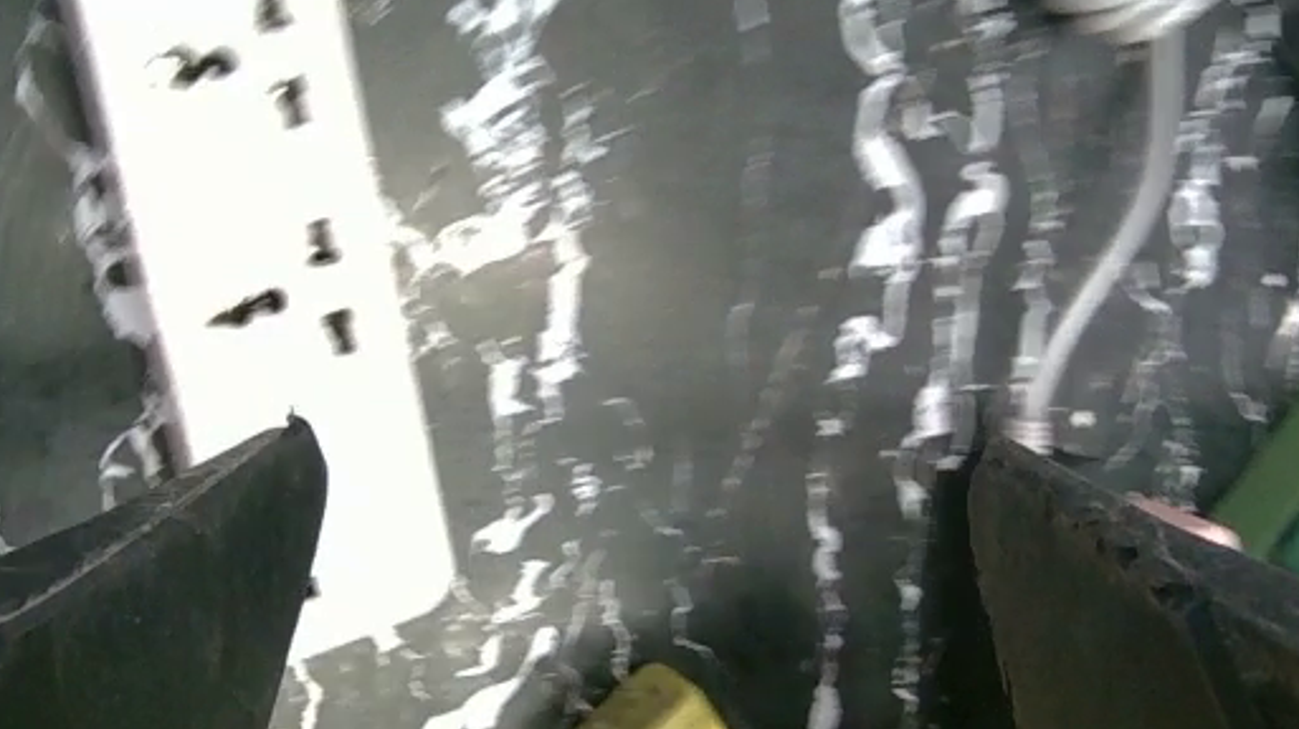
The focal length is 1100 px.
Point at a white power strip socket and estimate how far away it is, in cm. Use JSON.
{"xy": [259, 254], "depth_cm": 22.7}
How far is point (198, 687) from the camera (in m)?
0.111
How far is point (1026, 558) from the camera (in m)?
0.123
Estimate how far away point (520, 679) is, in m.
0.300
